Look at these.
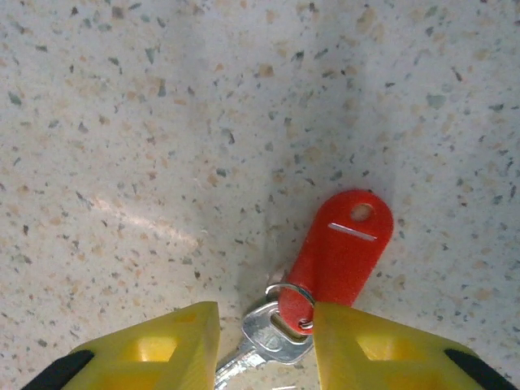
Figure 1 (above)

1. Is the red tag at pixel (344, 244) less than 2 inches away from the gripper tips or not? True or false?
true
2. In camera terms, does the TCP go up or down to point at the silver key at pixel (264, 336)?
down
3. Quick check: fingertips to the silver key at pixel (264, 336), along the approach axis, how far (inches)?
0.3
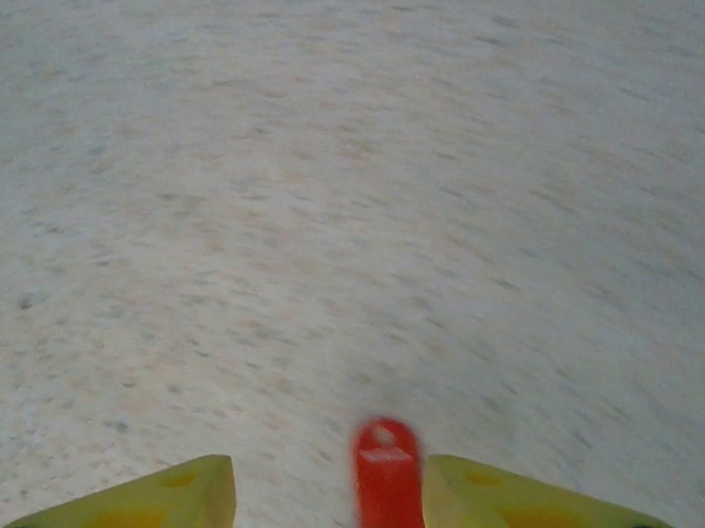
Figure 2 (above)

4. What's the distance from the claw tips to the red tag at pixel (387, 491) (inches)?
2.7
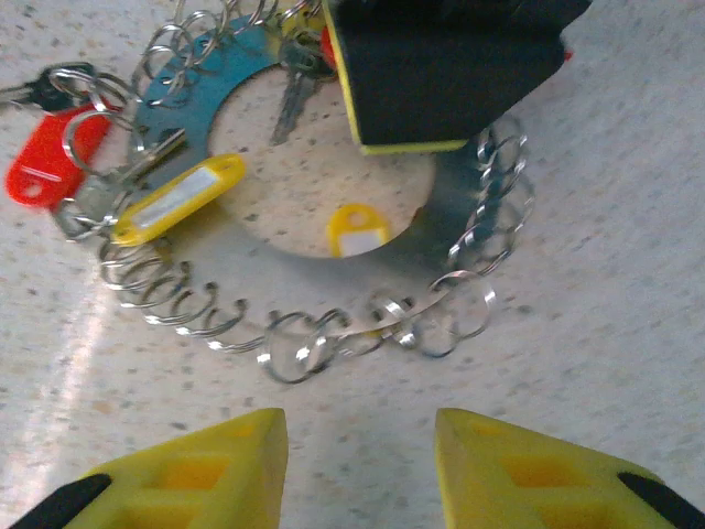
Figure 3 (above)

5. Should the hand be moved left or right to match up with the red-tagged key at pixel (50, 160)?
left
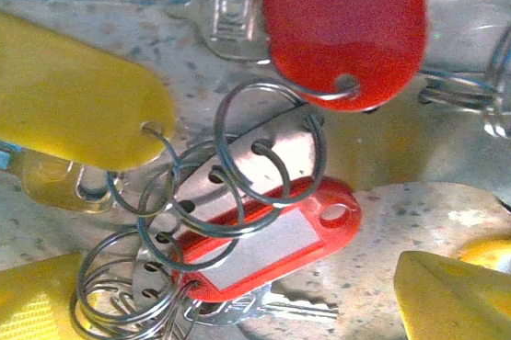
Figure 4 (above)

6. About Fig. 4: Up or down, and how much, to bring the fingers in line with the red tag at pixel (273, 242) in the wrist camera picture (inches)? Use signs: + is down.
-0.5
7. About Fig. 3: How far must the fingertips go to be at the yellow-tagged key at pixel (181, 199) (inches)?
3.8
